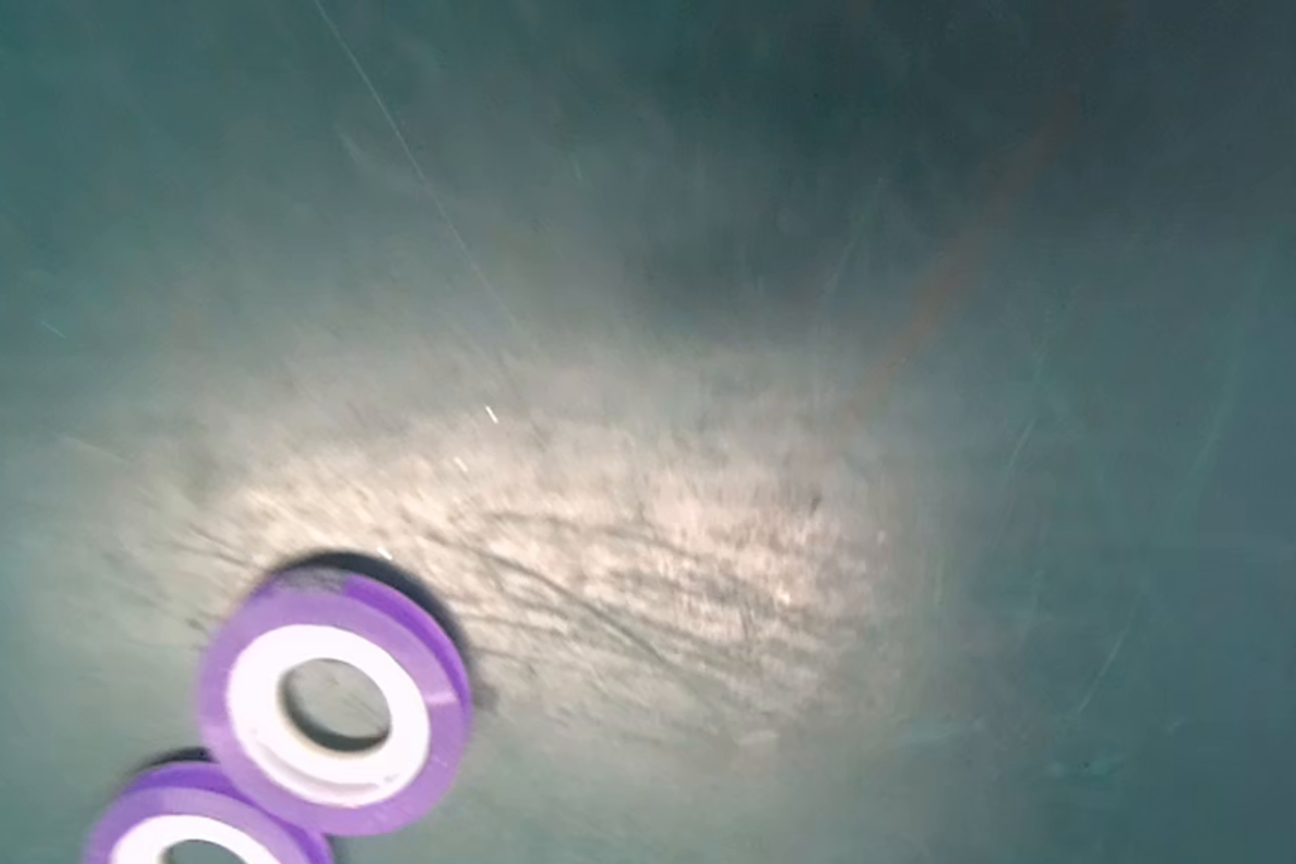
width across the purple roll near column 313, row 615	2.1 inches
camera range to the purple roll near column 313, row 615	7.5 inches
